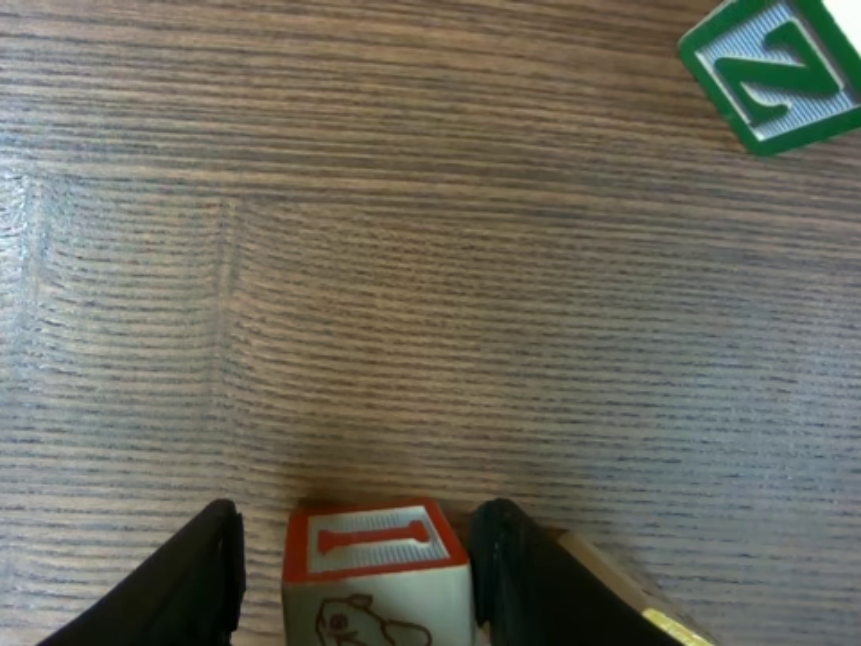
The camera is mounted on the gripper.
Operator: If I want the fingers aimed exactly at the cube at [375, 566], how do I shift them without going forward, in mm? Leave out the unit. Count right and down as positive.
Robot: (2, 2)
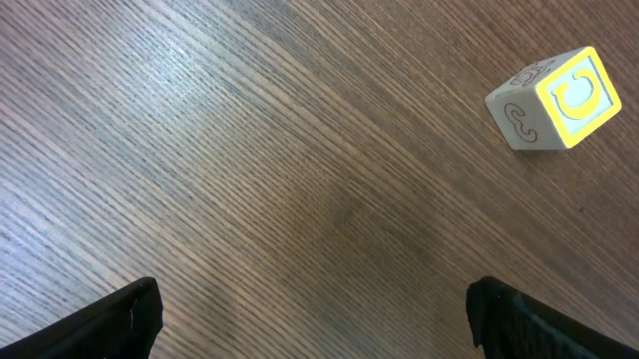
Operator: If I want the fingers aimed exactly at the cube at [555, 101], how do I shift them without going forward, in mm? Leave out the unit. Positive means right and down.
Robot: (92, -45)
